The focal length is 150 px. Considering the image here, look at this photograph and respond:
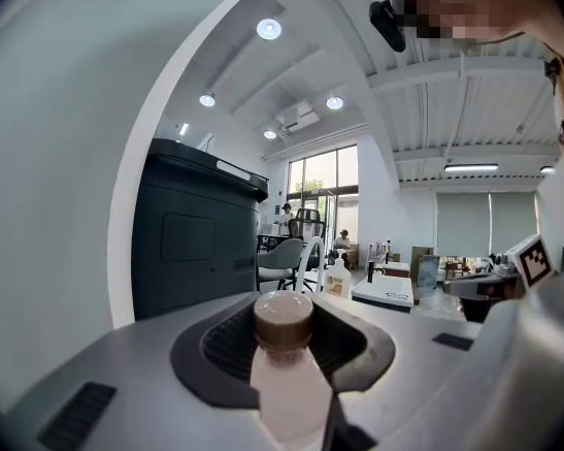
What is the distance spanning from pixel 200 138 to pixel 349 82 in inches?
207.49

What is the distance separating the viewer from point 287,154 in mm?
6349

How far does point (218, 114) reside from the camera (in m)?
4.650

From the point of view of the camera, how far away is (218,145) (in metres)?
5.042

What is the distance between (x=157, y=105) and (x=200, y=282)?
449 millimetres

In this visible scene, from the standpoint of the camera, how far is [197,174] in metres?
0.371

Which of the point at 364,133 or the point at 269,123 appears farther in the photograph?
the point at 269,123

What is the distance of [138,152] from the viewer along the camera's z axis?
19.4cm

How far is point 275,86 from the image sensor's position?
3.735 metres

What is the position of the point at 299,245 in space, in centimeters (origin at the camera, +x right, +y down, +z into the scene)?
(15.8, 17.8, 139.3)

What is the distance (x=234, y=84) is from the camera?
365.5 cm

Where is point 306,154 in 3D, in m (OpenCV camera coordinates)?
(1.058, -2.996, 6.128)

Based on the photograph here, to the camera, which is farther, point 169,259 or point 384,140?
point 384,140

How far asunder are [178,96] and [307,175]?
5.531 metres

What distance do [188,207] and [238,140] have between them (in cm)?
641.0

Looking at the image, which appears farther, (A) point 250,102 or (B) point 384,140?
(A) point 250,102

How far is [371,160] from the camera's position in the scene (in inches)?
175.84

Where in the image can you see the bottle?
(291, 390)
